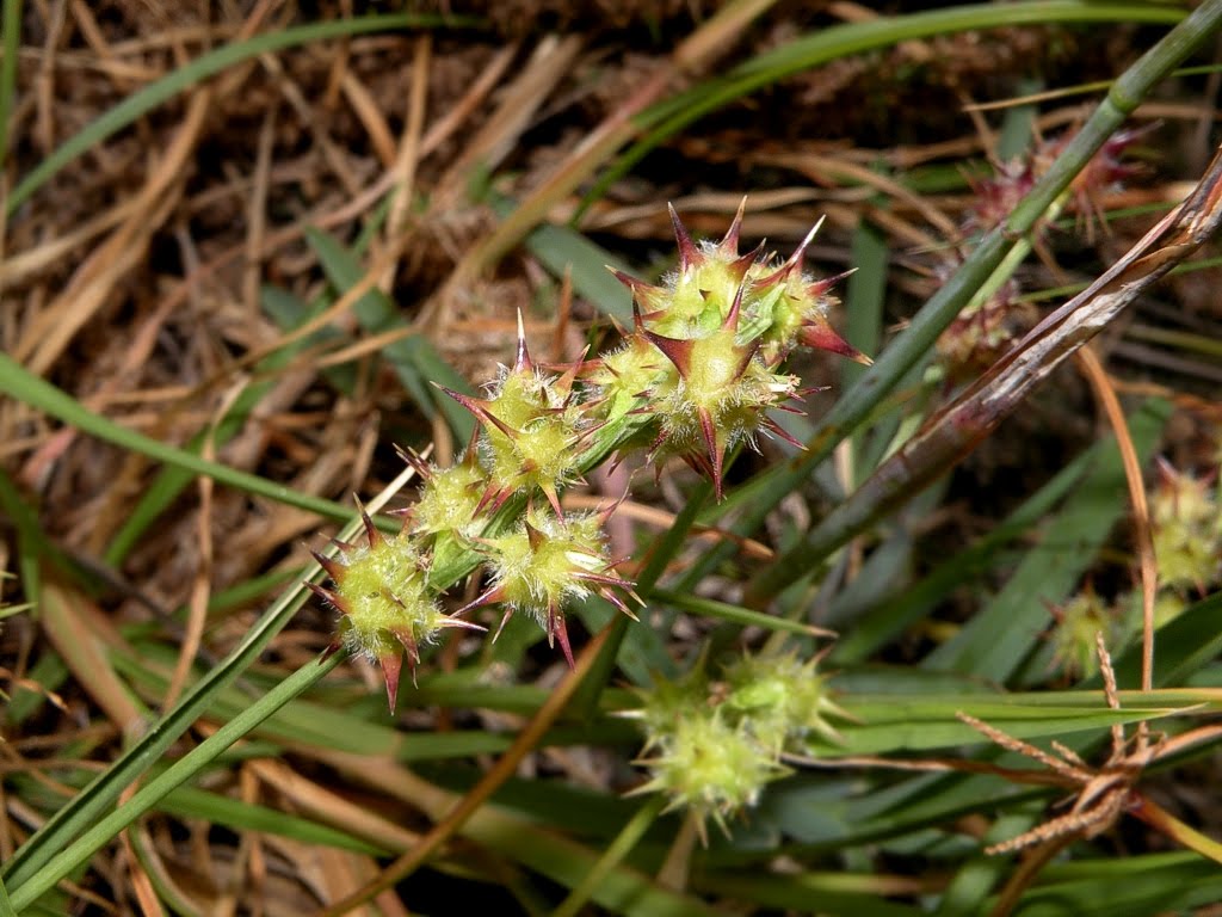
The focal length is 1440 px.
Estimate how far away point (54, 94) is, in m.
0.132
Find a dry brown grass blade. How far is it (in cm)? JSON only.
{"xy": [1137, 515], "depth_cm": 9.2}
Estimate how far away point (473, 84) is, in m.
0.134
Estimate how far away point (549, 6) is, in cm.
12.9
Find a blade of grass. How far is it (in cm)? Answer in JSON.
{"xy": [1050, 566], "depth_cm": 11.2}
